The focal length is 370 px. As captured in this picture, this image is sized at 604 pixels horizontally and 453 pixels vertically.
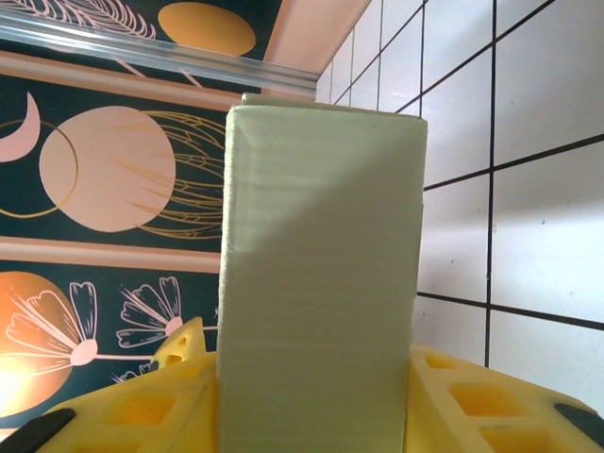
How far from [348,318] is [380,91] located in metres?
0.453

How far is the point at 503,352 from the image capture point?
25.0 centimetres

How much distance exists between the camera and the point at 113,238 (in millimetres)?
735

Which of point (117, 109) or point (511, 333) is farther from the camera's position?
point (117, 109)

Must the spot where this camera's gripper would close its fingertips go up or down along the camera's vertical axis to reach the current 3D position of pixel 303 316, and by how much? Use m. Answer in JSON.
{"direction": "up", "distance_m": 0.017}

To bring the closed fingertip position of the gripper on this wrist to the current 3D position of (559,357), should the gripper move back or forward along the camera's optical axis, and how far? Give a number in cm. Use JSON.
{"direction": "forward", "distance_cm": 11.8}

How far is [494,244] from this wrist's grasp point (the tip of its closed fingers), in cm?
22.2

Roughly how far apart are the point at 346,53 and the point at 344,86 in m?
0.057

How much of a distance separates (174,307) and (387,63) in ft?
1.939

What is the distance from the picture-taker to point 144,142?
2.495 feet

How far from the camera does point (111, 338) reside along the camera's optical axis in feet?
2.367

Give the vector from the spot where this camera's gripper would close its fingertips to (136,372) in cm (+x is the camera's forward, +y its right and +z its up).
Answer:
(63.5, -32.7, -24.5)

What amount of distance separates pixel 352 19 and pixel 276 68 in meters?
0.247

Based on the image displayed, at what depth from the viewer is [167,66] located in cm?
76.2

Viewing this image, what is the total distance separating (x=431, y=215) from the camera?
0.345 meters

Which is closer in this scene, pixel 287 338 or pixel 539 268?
pixel 287 338

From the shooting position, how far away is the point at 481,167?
0.937 feet

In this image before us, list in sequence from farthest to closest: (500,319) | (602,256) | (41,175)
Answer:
(41,175) → (500,319) → (602,256)

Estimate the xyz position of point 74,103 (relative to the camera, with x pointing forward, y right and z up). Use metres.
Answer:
(0.731, -0.451, 0.252)

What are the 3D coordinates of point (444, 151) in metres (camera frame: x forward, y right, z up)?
(0.334, 0.128, 0.071)

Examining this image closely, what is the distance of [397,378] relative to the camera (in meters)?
0.078

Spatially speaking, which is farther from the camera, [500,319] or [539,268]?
[500,319]

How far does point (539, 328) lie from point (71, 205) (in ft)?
2.564

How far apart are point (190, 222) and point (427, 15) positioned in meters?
0.569

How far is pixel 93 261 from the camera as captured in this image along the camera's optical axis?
723 millimetres

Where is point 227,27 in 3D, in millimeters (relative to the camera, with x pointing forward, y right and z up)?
(684, -136, 374)

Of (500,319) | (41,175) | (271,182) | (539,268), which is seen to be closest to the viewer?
(271,182)
